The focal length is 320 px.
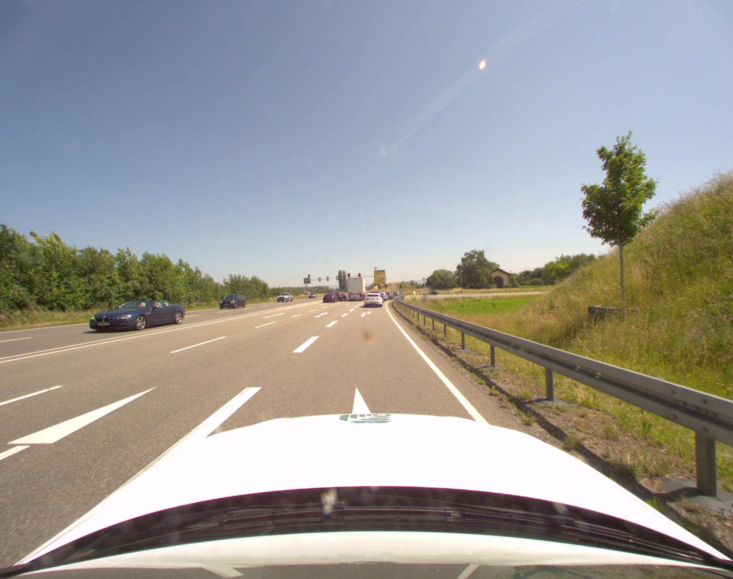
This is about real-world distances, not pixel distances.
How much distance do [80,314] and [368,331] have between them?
23787mm

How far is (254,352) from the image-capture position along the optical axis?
8.34 m

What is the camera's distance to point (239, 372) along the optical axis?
618 centimetres

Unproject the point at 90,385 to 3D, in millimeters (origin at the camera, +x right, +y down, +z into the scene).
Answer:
(-4802, 1641, 5392)

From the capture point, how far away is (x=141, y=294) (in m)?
28.2

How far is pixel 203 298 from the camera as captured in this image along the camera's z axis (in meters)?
38.4

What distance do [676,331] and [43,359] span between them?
1408cm

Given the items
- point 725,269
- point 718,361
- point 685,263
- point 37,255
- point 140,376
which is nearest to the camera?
point 718,361

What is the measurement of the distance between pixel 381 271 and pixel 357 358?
223 feet

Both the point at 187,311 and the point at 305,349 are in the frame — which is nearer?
the point at 305,349

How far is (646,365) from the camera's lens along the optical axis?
507 cm

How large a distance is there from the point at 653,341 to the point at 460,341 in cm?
427

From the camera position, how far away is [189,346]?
9.28 metres

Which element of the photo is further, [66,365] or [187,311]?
[187,311]

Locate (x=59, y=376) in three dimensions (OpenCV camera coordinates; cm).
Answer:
(-593, 167, 598)

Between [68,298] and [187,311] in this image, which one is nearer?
[187,311]

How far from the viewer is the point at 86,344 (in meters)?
9.99

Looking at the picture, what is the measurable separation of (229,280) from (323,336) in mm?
45148

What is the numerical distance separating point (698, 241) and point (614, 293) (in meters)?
2.55

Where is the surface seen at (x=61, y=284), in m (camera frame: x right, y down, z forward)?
(-21.40, -0.36, 21.80)

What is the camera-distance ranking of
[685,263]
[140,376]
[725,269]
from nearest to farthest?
[140,376] → [725,269] → [685,263]

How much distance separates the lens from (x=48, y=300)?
2011 cm

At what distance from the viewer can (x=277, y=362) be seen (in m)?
7.09
